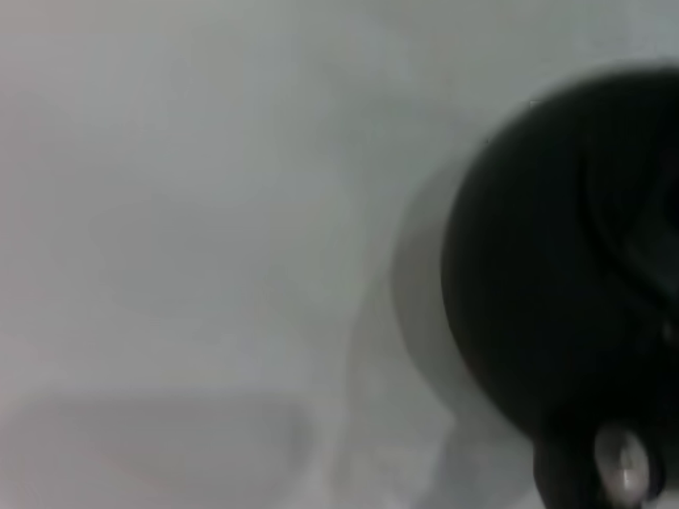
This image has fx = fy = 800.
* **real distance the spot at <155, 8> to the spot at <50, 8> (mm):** 45
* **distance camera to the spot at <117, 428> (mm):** 266
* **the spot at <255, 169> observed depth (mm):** 313
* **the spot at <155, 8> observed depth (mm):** 347
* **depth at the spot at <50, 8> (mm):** 345
